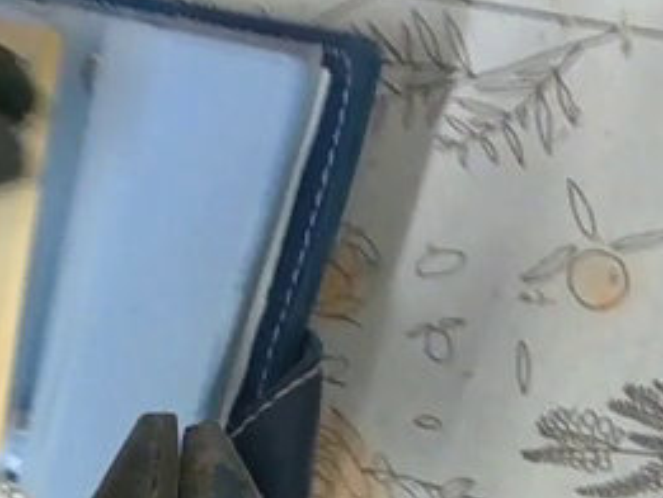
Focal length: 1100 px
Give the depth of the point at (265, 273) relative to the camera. The point at (265, 273) sits about 185mm away.
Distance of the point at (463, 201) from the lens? Estimated at 188mm.
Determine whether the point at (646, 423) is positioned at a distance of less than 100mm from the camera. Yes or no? No
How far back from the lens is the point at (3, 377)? It's roughly 211mm from the lens.
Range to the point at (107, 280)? I'd estimate 201mm.
